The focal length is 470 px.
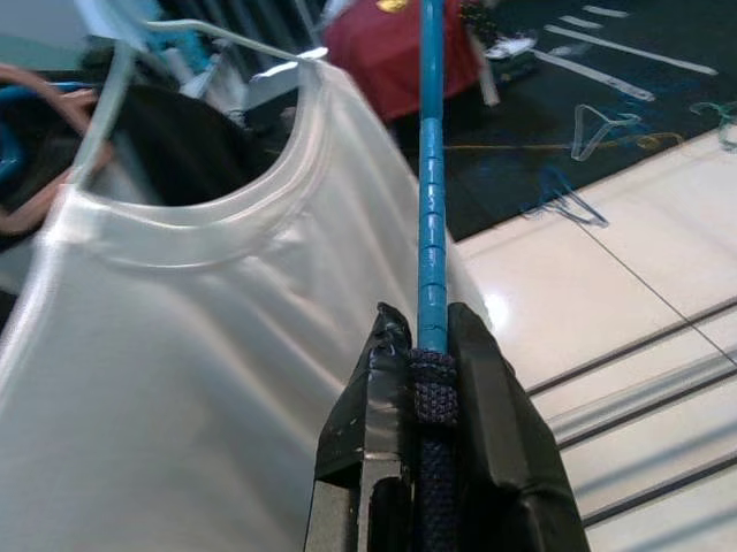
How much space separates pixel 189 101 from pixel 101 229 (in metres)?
0.16

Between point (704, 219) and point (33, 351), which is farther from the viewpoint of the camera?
point (704, 219)

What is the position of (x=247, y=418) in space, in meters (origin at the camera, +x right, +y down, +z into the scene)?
(-0.062, 0.070, 0.232)

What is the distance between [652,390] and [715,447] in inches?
4.79

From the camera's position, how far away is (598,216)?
1.17 m

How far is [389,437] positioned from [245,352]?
0.18 metres

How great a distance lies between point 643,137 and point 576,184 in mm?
249

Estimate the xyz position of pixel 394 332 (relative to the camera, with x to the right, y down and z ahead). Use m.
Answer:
(0.004, 0.010, 0.086)

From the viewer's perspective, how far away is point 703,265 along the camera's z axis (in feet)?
3.14

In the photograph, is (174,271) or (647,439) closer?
(174,271)

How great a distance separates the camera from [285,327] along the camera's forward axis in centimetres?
25.2

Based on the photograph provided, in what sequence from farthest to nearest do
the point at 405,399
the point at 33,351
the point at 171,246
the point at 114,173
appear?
the point at 114,173
the point at 171,246
the point at 33,351
the point at 405,399

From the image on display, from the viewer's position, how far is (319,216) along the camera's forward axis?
0.931 ft

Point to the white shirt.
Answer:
[173,345]

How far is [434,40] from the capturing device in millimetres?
139

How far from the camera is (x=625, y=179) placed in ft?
4.00

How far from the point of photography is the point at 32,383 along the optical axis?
6.17 inches

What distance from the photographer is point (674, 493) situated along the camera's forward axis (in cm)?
70.4
